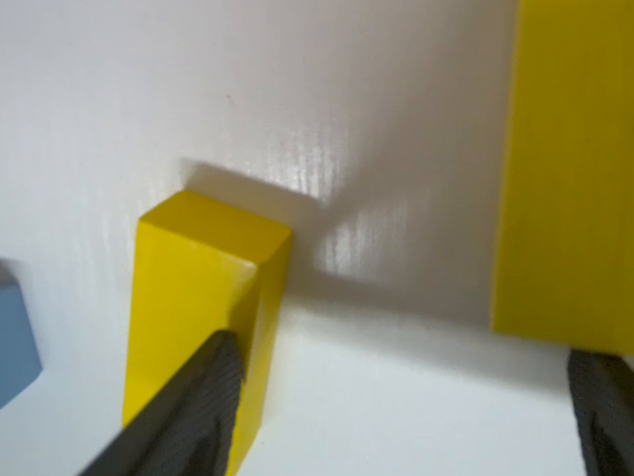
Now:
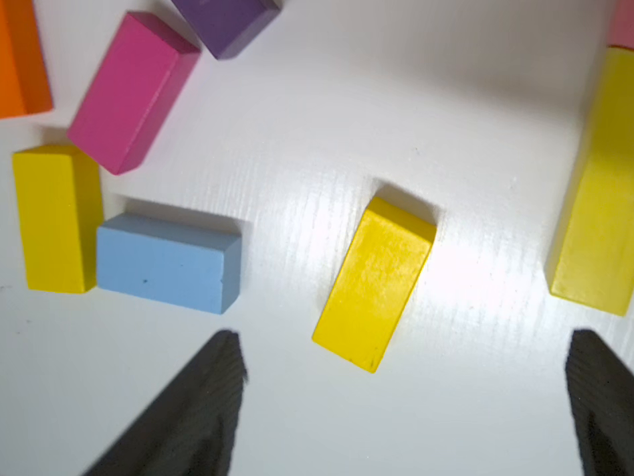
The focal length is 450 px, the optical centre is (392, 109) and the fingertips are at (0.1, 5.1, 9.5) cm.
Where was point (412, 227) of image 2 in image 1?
[227, 240]
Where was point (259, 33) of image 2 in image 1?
out of view
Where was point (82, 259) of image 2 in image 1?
out of view
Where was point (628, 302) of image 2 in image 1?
out of view
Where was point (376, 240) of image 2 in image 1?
[174, 272]
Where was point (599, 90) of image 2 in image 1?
out of view
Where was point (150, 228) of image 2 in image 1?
out of view
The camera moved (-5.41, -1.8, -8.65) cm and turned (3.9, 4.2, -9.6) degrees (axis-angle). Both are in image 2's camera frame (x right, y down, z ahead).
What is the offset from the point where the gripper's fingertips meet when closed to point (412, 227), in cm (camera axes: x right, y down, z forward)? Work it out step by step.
Same point in image 1: (227, 240)
Lens distortion: small
Without the rotation = (227, 240) rotated by (-3.9, -4.2, 9.6) degrees = (161, 245)
Disparity in x = 161 - 412 = -251 px
Pixels from centre = 161 - 392 = -231 px
Depth = (focal length × move right - pixels from centre × move ahead) / disparity = (450 × (-5.41) - (-231) × (-8.65)) / (-251) = (-2434.5 - 1998.15) / (-251) = -4432.65 / (-251) = 17.7 cm
Right of the camera ≈ 0.8 cm
Down from the camera ≈ 4.3 cm
Offset = (right, down, depth) - fingertips = (0.8, 4.3, 17.7) - (0.1, 5.1, 9.5) = (0.7, -0.8, 8.2) cm
If I closed now, would that point be between the fingertips? no
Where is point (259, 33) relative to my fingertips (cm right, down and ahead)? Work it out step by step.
Same point in image 1: out of view, so can't triangulate
Estimated depth ≈ 18.9 cm
Right of the camera ≈ -5.6 cm
Down from the camera ≈ -3.0 cm
Offset = (right, down, depth) - fingertips = (-5.6, -3.0, 18.9) - (0.1, 5.1, 9.5) = (-5.7, -8.1, 9.4) cm
If I closed now, would that point be between the fingertips? no
